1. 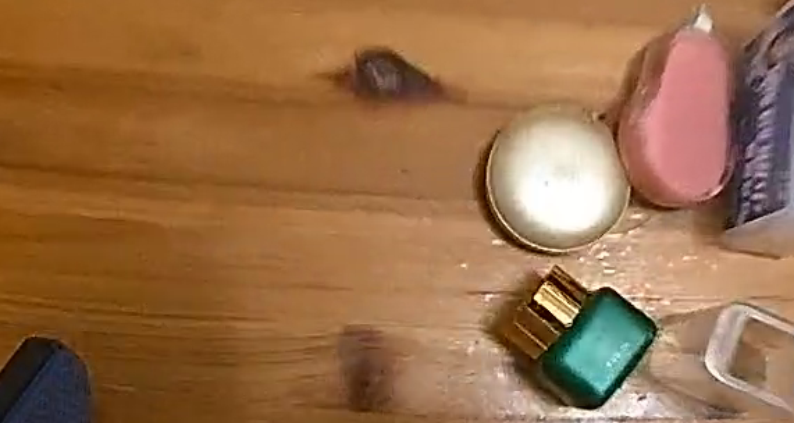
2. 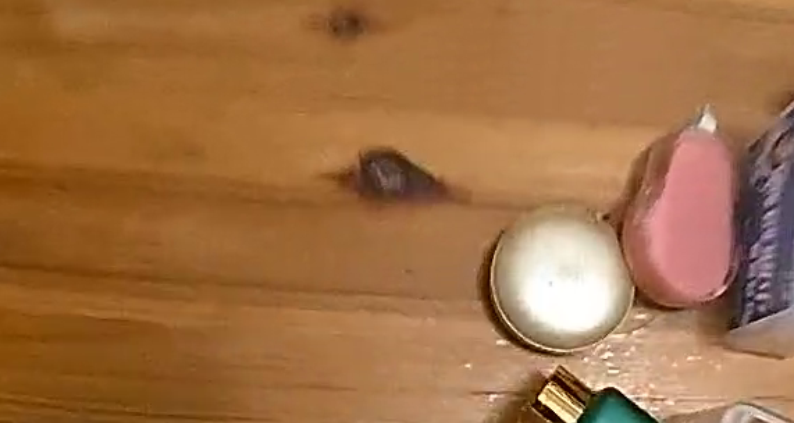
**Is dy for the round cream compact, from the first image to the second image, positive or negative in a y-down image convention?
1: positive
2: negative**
1

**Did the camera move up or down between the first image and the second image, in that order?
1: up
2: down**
1

